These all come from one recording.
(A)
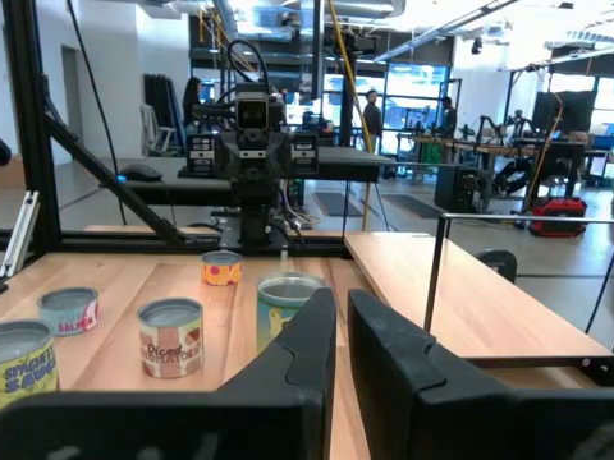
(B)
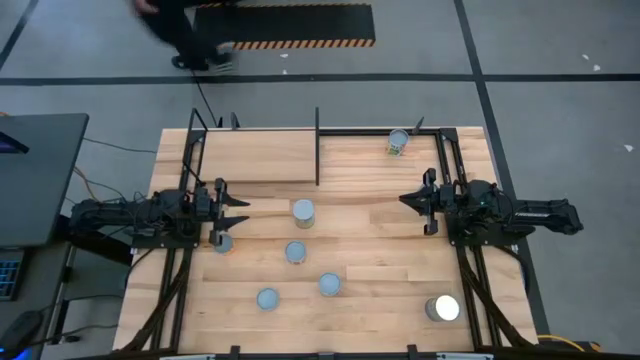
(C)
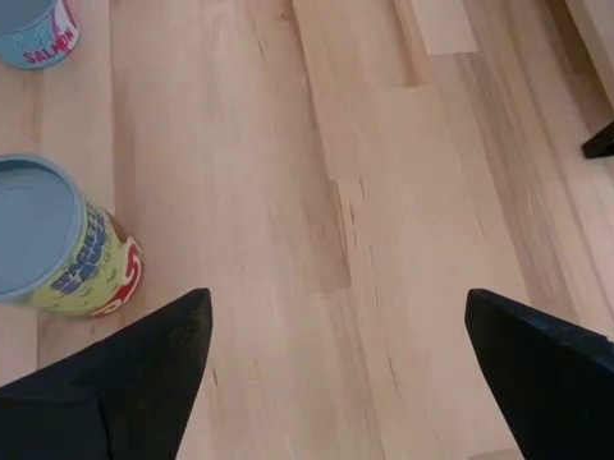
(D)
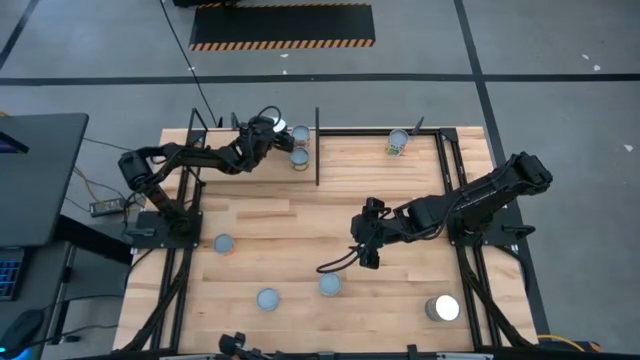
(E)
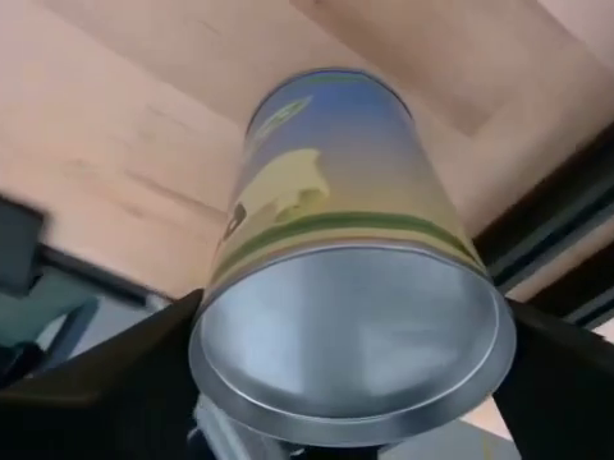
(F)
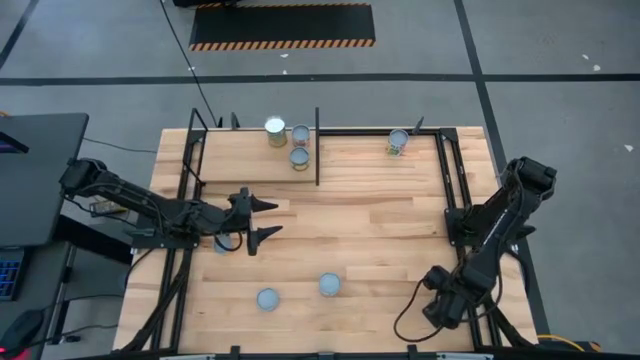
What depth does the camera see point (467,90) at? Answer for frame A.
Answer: Depth: 492 cm.
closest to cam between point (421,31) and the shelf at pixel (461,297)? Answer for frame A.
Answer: Going with the shelf at pixel (461,297).
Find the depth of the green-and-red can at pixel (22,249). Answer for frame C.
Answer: The green-and-red can at pixel (22,249) sits about 17 cm away.
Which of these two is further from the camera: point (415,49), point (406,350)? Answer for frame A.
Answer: Probably point (415,49).
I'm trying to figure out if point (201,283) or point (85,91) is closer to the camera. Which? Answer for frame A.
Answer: Looks like point (201,283).
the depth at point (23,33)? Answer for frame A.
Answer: Depth: 63 cm.
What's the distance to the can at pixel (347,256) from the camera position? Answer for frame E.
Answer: Roughly 7 cm.
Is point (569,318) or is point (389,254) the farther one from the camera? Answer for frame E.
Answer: Point (569,318).
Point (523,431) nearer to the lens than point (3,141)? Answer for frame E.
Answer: yes
